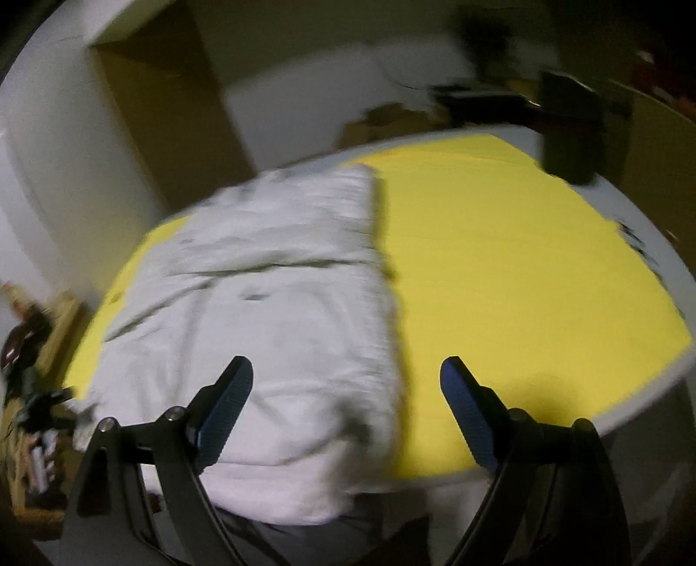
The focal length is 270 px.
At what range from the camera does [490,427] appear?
67 mm

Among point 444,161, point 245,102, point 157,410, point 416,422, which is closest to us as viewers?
point 416,422

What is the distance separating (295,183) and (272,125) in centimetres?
155.1

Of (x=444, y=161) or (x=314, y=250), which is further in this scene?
(x=444, y=161)

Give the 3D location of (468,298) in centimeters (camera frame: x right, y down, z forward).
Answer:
(14.2, 1.1, 28.6)

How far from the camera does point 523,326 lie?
0.785ft

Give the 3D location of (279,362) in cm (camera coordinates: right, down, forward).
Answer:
(-6.6, 7.4, 25.4)

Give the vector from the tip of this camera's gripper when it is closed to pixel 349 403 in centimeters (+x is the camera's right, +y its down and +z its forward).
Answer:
(0.2, 5.7, 7.5)

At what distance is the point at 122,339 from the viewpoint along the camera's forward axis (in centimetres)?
39.9

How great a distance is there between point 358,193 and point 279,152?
173.2 cm

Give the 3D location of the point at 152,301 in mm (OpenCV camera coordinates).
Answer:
(-409, 29, 460)

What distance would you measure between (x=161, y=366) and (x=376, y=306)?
1.056 feet

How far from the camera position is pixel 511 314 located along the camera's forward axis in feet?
0.833

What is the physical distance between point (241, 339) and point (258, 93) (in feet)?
6.430

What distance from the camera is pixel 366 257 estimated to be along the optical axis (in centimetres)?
32.3

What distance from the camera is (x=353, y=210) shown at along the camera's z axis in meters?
0.436

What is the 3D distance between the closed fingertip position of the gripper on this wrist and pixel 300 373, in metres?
0.125

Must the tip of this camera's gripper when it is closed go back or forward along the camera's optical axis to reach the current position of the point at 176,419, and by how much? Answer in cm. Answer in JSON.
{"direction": "back", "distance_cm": 6.2}

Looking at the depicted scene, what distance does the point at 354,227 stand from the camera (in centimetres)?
39.7

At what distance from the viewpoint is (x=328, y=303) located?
11.24 inches

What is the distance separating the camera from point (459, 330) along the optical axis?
26.3 cm

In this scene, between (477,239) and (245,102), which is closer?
(477,239)

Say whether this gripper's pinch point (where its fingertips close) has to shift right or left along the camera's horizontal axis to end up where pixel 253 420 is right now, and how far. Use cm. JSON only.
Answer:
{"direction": "left", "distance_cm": 8.7}

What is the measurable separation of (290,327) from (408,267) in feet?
0.558

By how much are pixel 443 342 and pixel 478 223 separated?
21.1 centimetres

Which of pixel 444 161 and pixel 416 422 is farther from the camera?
pixel 444 161

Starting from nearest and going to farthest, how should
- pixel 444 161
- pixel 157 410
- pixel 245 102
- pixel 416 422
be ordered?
pixel 416 422 < pixel 157 410 < pixel 444 161 < pixel 245 102
